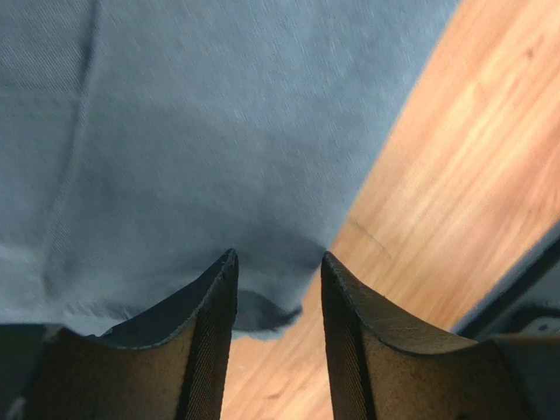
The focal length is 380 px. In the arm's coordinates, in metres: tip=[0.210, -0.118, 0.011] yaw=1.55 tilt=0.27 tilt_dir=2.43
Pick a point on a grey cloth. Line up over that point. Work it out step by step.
Grey cloth: at (152, 132)
Going straight down, the gripper lands at: (279, 261)
Error right in the picture ≈ -0.036 m
Error up in the picture ≈ 0.059 m
Picture right, in the arm's axes = (cos(yaw), sin(yaw)) = (cos(1.55), sin(1.55)) = (0.021, 1.000)
Picture up, in the arm's axes = (-sin(yaw), cos(yaw)) = (-1.000, 0.021)
Move = error right × picture right + error up × picture up = -0.036 × (0.021, 1.000) + 0.059 × (-1.000, 0.021) = (-0.060, -0.035) m
Target = tip + move = (0.210, -0.118) + (-0.060, -0.035) = (0.150, -0.153) m
Length of the move = √((-0.060)² + (-0.035)²) = 0.069 m
Lined up already (within 0.02 m)? 0.069 ≥ 0.02, so no
